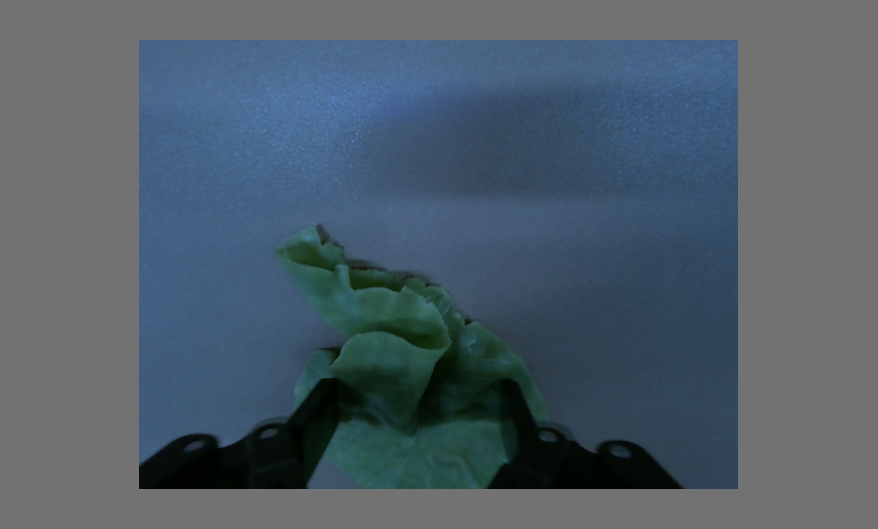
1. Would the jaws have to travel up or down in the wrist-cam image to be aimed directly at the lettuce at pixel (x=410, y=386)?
Needs to go up.
